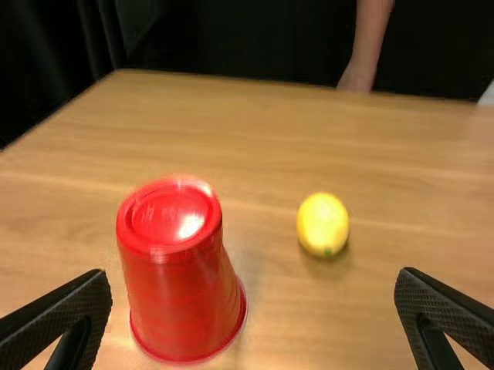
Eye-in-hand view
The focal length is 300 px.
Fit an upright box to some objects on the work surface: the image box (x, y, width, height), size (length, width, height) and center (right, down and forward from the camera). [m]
- red plastic cup: [117, 178, 130, 184]; [0.072, 0.072, 0.112]; [-0.040, 0.065, 0.205] m
- yellow lemon: [297, 193, 52, 64]; [0.053, 0.043, 0.047]; [0.069, 0.044, 0.284] m

